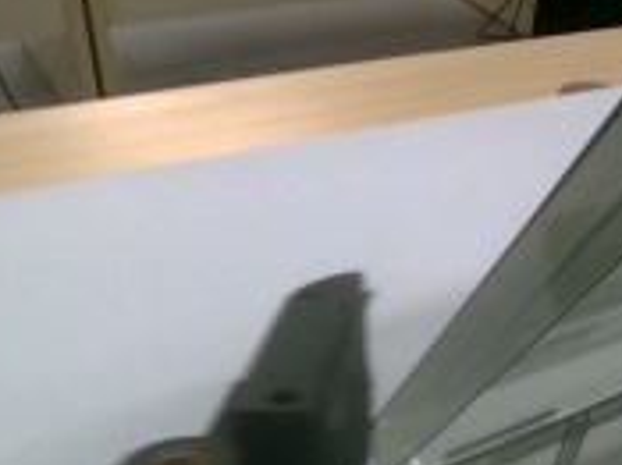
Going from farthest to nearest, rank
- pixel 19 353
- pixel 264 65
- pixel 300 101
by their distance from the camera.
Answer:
pixel 264 65 > pixel 300 101 > pixel 19 353

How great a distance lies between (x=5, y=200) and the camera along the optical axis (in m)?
0.31

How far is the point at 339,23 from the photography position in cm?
170.0

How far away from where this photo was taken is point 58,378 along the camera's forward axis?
24.0 centimetres

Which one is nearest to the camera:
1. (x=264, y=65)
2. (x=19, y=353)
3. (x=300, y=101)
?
(x=19, y=353)

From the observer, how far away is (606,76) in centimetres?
46.8

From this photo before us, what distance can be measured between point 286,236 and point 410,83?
0.19m

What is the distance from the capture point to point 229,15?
1.57m

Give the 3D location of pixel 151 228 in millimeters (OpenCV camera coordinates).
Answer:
(-57, -1, 297)

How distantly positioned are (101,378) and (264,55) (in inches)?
58.58

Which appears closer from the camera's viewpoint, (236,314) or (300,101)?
(236,314)

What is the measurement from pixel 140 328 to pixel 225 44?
1.42 metres

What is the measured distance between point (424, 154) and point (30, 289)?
0.556ft

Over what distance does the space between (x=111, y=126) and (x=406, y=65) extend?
0.17 m

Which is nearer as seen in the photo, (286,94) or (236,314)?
(236,314)

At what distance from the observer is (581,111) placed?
15.08 inches

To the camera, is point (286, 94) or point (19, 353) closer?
point (19, 353)

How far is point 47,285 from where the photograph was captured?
0.890ft

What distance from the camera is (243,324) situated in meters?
0.26

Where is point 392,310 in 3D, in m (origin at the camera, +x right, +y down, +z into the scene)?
(0.029, 0.027, 0.264)

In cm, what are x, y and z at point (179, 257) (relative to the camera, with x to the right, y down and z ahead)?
(-4.5, 0.9, 28.5)

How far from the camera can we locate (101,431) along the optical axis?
22.4 centimetres

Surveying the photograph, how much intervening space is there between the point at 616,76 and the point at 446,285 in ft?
0.88
